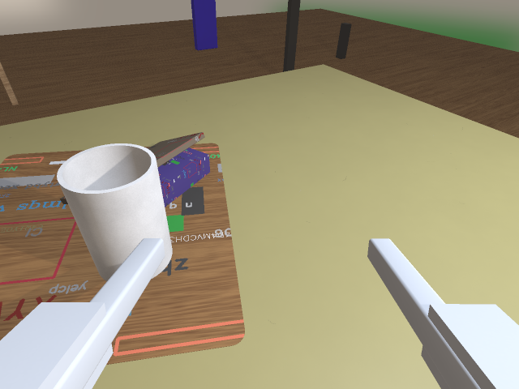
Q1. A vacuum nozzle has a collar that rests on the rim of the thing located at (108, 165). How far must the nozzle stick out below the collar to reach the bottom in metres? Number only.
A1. 0.094

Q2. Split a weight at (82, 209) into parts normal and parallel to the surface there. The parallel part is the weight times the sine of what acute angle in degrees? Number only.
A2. 89

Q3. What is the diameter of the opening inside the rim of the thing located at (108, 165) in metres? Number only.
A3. 0.061

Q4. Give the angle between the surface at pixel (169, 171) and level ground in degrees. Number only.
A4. 0

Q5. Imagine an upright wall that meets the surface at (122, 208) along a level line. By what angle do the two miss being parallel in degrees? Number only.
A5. 1

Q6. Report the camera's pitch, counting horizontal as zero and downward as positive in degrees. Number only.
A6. 38

